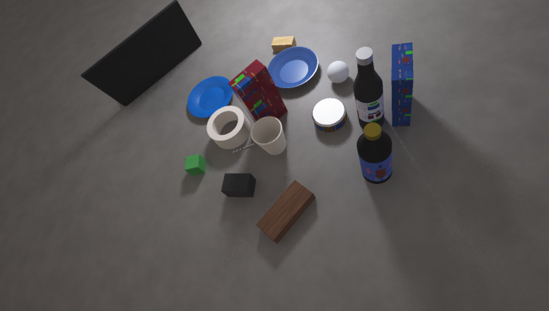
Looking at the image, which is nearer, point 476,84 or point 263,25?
point 476,84

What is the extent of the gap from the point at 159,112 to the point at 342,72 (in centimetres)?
58.5

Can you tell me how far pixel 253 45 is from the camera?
1.049 m

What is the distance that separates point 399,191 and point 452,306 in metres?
0.230

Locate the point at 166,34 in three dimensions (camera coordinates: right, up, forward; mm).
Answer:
(-326, 367, 990)

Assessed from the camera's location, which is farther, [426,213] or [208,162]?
[208,162]

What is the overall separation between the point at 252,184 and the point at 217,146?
0.596 ft

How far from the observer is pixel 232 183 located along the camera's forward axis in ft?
2.591

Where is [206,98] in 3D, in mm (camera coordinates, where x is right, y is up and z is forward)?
(-209, 176, 1002)

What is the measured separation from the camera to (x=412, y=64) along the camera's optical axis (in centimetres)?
63.0

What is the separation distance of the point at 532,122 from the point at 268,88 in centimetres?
56.7

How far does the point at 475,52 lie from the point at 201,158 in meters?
0.733

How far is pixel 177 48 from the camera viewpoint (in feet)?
3.497

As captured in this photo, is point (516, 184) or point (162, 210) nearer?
point (516, 184)

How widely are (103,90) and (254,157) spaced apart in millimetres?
523

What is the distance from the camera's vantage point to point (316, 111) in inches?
32.07

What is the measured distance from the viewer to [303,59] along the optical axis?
0.947m

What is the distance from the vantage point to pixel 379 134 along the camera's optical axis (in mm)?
578

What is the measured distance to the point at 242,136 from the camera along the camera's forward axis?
0.868 metres

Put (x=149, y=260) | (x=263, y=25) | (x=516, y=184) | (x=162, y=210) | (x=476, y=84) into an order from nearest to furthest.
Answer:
(x=516, y=184), (x=476, y=84), (x=149, y=260), (x=162, y=210), (x=263, y=25)

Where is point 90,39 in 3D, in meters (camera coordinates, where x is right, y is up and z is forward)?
(-0.778, 0.488, 1.382)

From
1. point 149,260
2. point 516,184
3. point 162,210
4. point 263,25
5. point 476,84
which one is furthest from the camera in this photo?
point 263,25

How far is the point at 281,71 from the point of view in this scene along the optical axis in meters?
0.955
